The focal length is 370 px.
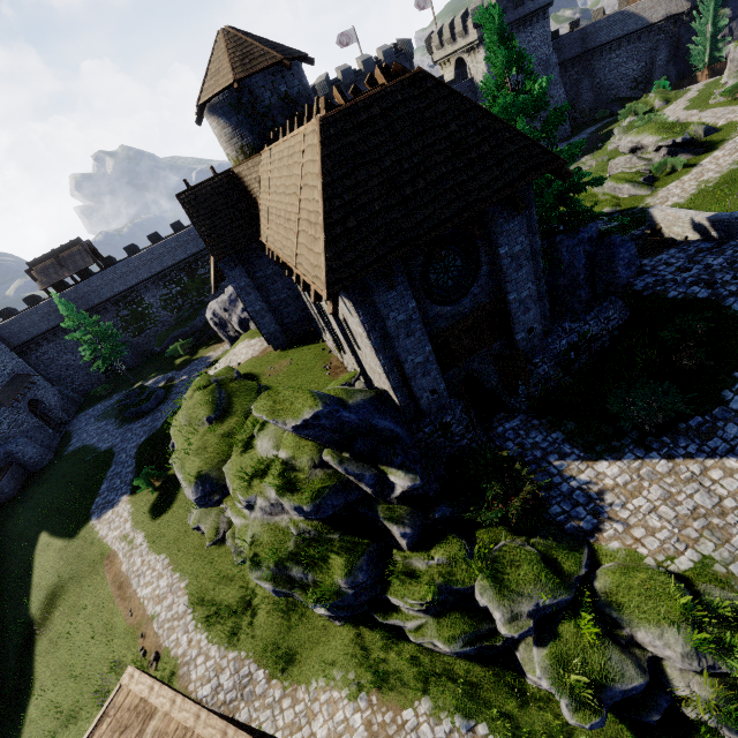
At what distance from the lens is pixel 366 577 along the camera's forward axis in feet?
34.5

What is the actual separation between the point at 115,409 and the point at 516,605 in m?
38.7

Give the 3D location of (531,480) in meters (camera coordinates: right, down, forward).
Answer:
(4.55, 3.12, 10.36)

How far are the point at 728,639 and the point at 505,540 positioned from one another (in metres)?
4.57

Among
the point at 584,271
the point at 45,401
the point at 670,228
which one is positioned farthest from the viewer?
the point at 45,401

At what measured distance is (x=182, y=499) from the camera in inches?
816

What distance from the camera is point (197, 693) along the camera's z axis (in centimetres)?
1277

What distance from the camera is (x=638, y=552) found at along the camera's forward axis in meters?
9.20

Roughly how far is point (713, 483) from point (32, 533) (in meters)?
36.0

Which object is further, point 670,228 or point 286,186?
point 670,228

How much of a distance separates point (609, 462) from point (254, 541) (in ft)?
37.7

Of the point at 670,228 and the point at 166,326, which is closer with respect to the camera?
the point at 670,228

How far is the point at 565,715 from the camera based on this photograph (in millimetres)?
8273

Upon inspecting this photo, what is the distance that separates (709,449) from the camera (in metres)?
10.3

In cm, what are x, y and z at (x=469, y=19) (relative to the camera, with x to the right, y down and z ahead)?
(1158, -4016, 4234)

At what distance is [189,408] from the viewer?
17.5 m

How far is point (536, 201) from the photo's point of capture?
13.1 m

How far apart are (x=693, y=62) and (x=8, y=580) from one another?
75.7m

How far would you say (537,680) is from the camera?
8.94 meters

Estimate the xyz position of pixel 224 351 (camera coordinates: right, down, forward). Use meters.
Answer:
(-14.40, -1.78, 36.72)

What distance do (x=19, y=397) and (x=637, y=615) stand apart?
154ft

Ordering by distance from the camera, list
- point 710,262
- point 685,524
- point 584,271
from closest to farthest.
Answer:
point 685,524
point 584,271
point 710,262

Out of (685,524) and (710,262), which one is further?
(710,262)
